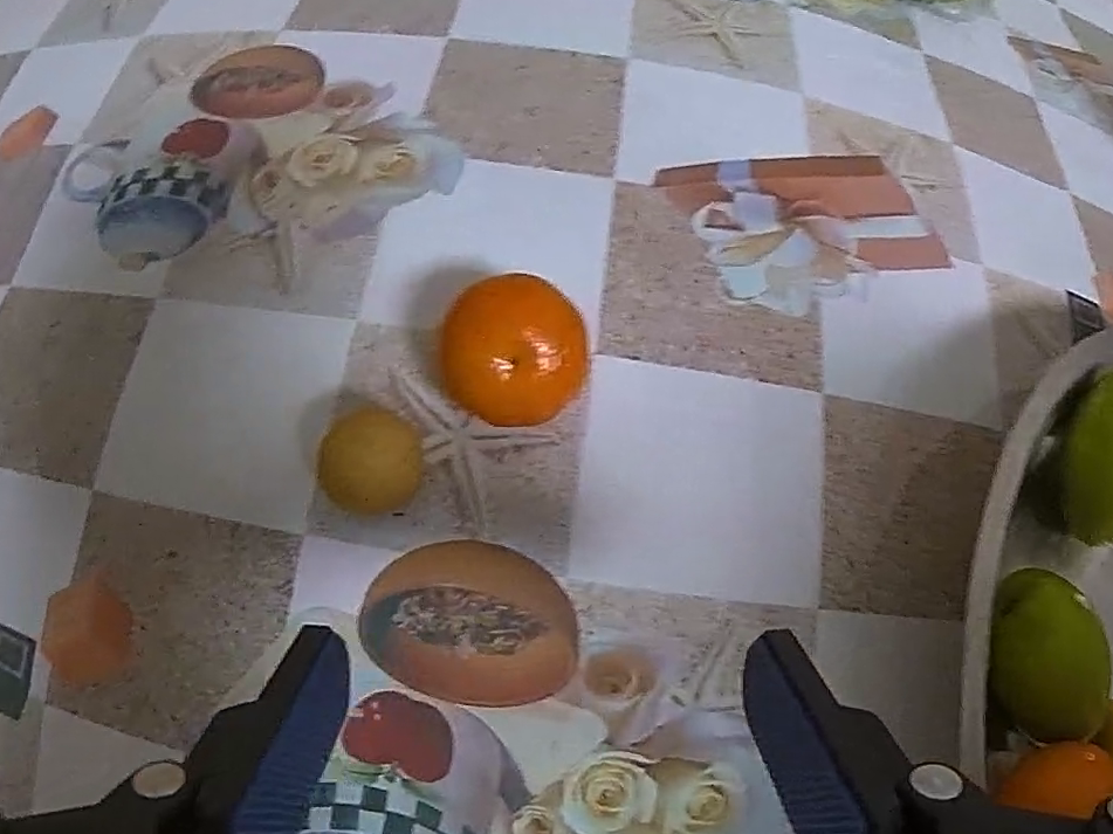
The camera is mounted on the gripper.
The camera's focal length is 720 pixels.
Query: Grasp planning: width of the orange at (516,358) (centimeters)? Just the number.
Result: 3.4
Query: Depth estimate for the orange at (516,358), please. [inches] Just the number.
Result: 6.4
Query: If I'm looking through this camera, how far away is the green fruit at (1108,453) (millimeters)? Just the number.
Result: 159
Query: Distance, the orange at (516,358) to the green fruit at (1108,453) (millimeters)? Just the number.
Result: 170
